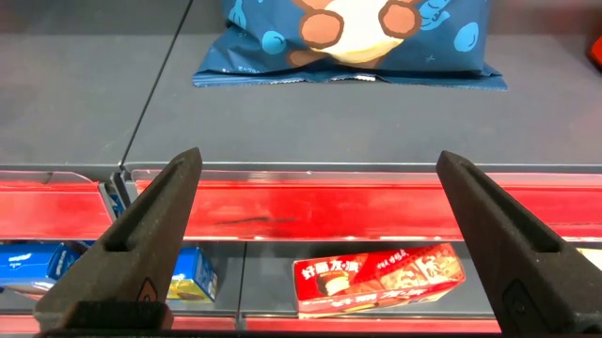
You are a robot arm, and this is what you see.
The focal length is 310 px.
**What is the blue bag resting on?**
The blue bag is resting on the upper grey shelf.

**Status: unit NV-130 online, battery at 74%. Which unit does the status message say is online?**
NV-130

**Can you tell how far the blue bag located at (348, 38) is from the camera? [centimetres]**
17.8 centimeters

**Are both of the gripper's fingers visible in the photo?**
Yes, both are.

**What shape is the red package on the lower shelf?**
It is a rectangular box.

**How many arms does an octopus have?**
Eight arms

